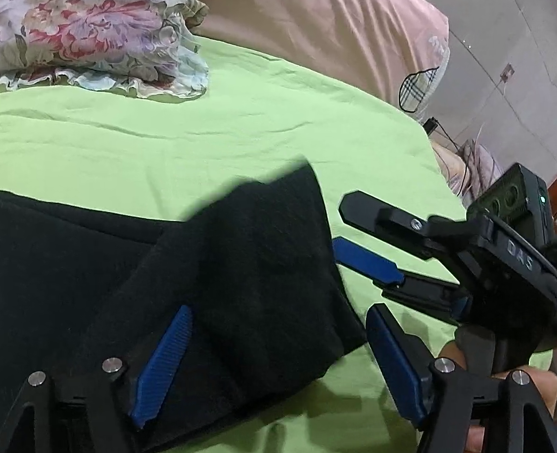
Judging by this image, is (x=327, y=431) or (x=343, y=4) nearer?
(x=327, y=431)

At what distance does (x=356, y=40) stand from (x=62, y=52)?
576 mm

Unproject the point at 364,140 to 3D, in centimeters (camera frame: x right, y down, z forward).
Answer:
(16.3, -16.2, 51.3)

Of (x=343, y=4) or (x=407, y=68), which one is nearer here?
(x=343, y=4)

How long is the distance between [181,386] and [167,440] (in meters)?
0.037

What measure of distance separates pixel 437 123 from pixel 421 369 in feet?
3.743

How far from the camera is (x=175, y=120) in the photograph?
333 millimetres

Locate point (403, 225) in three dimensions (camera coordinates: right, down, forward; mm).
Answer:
(59, -1, 128)

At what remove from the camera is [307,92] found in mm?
518

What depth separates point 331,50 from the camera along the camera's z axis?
0.534 meters

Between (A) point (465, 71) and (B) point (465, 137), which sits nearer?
(A) point (465, 71)

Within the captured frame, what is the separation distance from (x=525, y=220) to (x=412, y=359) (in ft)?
0.447

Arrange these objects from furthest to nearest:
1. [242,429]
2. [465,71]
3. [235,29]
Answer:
[465,71] > [235,29] > [242,429]

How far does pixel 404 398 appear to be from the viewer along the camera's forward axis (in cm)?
7.0

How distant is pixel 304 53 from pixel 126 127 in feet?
1.321

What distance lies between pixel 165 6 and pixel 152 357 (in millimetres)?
438

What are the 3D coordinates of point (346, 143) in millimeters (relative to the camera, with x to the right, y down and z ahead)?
(116, -142, 470)

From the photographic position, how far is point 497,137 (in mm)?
1230

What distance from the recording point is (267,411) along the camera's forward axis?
163mm

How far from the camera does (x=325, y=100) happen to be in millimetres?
534

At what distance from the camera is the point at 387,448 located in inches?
6.49

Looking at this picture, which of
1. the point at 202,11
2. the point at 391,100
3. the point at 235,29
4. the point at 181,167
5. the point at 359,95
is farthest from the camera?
the point at 391,100

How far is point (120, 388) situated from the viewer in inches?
2.46
